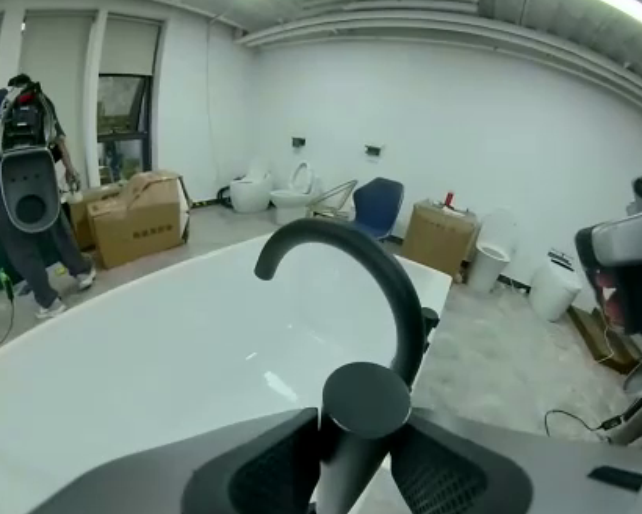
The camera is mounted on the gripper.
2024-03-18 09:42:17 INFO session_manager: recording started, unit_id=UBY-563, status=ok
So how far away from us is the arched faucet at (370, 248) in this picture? The arched faucet at (370, 248) sits about 0.18 m away.
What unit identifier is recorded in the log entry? The unit identifier recorded is UBY-563.
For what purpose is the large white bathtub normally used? Bathing
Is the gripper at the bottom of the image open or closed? Partly open
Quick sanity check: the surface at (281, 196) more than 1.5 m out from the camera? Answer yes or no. yes
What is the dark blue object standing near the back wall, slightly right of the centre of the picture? A chair
